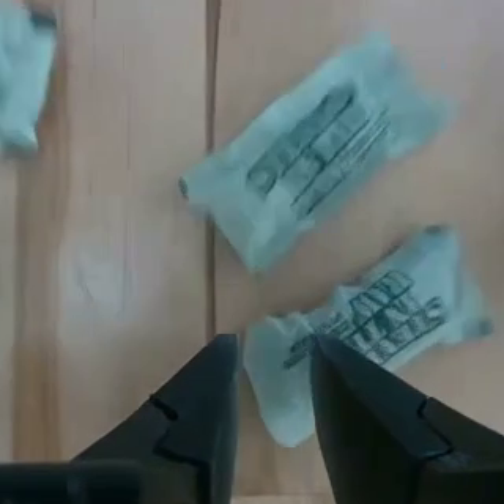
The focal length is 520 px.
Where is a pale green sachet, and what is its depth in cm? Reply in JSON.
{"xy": [356, 117], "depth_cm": 11.7}
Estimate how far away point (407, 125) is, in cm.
11.9
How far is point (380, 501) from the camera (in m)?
0.08
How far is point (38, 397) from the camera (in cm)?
11.5
